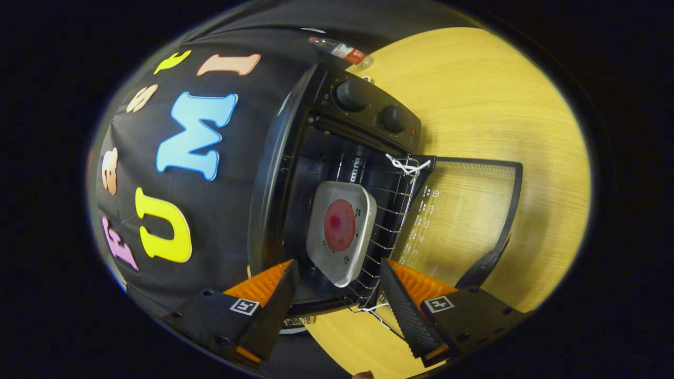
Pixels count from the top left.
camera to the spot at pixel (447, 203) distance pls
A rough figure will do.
18cm
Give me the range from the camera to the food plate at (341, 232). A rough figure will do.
22cm
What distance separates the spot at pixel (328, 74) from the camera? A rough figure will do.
12cm
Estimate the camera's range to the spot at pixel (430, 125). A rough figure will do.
21cm
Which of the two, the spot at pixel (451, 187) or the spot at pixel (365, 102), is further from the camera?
The spot at pixel (451, 187)
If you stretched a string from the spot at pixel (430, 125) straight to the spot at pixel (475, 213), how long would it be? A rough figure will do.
15cm
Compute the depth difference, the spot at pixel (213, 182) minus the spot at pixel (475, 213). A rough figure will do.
32cm
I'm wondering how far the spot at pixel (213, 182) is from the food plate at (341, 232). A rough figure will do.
52cm
